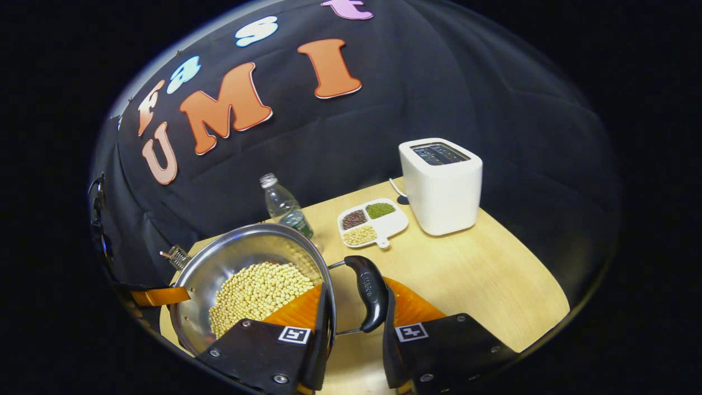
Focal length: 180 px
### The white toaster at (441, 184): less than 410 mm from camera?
yep

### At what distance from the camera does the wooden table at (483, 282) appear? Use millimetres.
around 196 mm

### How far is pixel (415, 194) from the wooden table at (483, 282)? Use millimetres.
around 229 mm

